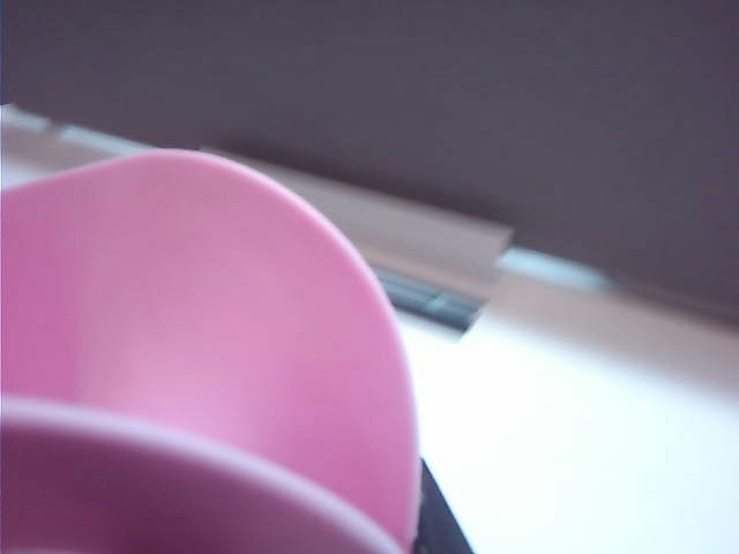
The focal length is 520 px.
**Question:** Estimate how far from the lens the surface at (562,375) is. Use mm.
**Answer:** 417 mm

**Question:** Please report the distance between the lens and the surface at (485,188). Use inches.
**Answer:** 20.0 in

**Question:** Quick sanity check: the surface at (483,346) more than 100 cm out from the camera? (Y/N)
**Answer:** N

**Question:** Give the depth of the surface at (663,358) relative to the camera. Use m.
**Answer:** 0.445 m

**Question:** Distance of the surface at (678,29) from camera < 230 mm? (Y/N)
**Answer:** N

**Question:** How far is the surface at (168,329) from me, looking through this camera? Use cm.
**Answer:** 9.2 cm

